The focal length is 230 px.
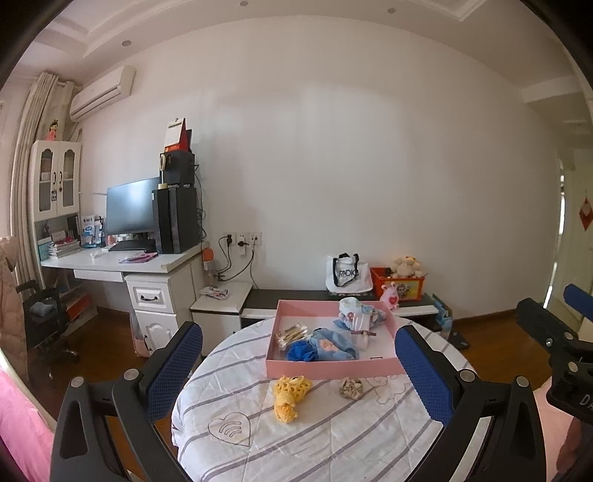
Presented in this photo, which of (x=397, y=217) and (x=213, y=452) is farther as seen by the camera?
(x=397, y=217)

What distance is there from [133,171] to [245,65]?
62.68 inches

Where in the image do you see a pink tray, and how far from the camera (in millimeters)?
(333, 368), 463 millimeters

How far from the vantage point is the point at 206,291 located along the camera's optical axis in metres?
1.737

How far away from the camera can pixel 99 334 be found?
1.878 m

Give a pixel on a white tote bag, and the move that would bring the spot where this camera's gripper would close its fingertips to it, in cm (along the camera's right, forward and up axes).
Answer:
(347,273), offset (39.4, 159.6, -8.6)

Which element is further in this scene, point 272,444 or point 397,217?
point 397,217

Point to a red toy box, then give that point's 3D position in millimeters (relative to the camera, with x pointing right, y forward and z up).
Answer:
(398, 284), at (782, 1643, -202)

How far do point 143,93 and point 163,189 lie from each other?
1593 millimetres

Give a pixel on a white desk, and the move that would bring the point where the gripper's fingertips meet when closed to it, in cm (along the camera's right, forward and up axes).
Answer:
(122, 262), offset (-130.6, 130.9, 0.0)

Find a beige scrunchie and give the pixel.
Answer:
[350,388]

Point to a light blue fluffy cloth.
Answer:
(330, 345)

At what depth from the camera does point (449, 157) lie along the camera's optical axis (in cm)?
155.7

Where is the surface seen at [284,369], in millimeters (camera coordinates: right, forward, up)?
(-22, 475, -244)

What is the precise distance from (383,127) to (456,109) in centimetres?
82.7

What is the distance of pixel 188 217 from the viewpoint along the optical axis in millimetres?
1634

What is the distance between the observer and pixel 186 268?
1585 millimetres

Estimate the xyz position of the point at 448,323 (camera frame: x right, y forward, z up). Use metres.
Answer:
(1.217, 1.511, -0.522)

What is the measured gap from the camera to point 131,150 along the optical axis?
6.325 ft

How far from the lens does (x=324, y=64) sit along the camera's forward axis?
153.6 centimetres

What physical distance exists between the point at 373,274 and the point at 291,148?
1.204 m

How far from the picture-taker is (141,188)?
1820mm

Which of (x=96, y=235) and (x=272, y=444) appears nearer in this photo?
(x=272, y=444)
